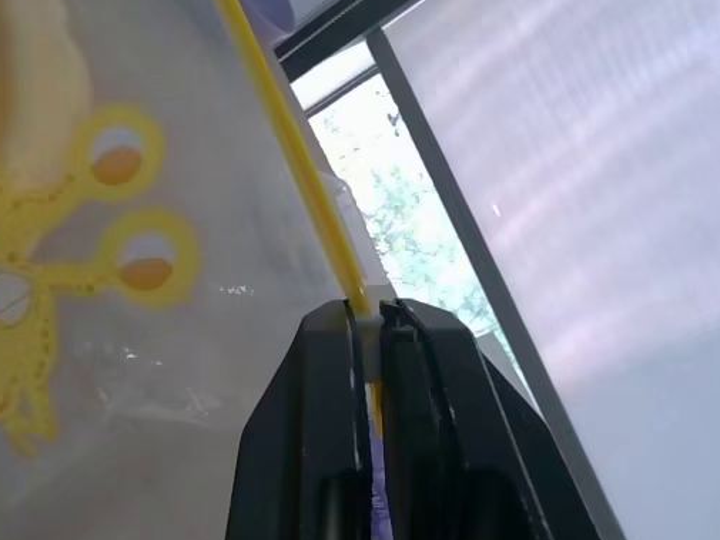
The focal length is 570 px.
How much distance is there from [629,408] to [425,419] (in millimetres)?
789

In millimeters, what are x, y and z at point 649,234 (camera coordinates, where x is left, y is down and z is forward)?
(-377, -46, 758)

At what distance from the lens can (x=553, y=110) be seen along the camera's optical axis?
2.626ft

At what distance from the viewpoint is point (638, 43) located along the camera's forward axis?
0.758 meters

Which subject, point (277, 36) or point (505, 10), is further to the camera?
point (505, 10)

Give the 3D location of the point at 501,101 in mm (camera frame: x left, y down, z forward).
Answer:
(-202, -242, 822)

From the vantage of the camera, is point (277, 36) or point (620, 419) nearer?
point (277, 36)

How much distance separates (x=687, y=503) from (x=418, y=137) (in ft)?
1.985

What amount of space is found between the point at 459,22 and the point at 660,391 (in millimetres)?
578

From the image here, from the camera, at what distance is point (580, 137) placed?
2.591ft

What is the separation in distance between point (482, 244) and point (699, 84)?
0.331 m

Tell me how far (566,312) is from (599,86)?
310 mm

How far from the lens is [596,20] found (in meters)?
0.775

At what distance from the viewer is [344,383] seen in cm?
7.0

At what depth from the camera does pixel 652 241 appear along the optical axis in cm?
75.7

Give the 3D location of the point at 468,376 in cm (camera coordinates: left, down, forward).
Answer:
(-1.4, 1.4, 7.2)

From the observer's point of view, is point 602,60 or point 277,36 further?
point 602,60

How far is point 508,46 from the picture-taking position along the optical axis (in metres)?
0.815

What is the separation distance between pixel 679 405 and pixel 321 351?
0.794 metres

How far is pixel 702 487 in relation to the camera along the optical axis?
0.727 metres

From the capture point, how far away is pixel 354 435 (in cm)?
6.4
